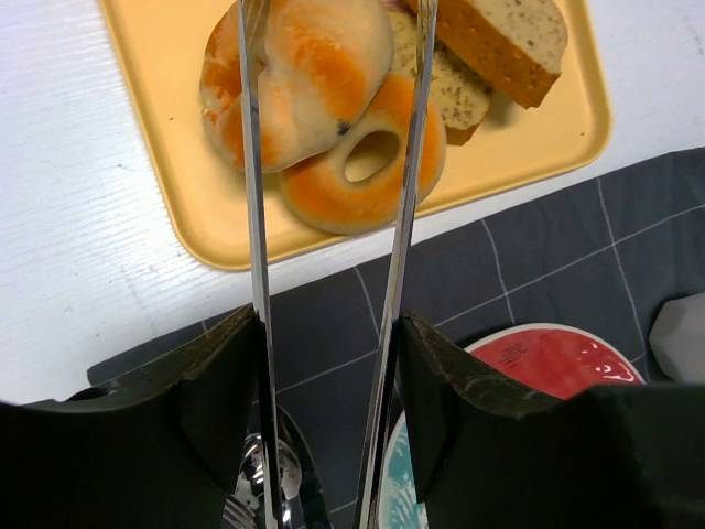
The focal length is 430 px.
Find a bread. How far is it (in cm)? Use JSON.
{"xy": [512, 41], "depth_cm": 23.5}
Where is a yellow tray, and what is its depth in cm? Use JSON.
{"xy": [520, 148], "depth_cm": 30.3}
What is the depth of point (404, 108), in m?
0.22
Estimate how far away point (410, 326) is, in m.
0.12
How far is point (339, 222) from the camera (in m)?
0.24
